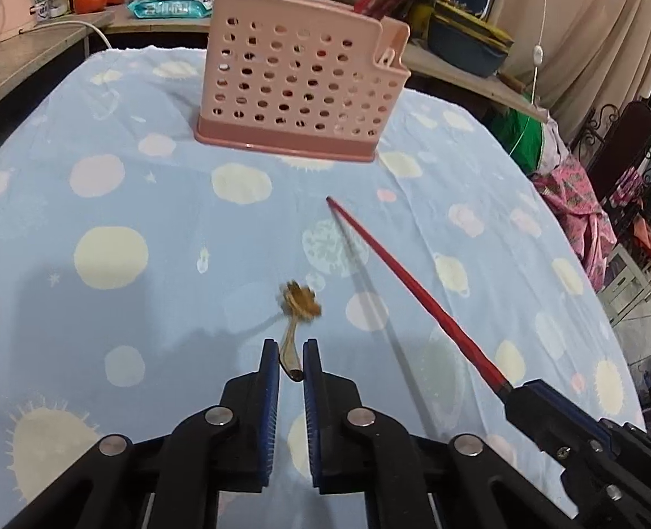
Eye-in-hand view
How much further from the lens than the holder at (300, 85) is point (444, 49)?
Close to 0.461 m.

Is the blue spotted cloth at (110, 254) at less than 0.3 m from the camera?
Yes.

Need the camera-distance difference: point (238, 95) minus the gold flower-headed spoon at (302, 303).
About 0.050 m further away.

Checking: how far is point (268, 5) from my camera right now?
Somewhere near 0.206 m.

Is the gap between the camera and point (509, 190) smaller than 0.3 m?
No.

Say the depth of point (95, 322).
Point (95, 322) sits about 0.168 m away.

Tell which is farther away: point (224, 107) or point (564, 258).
point (564, 258)

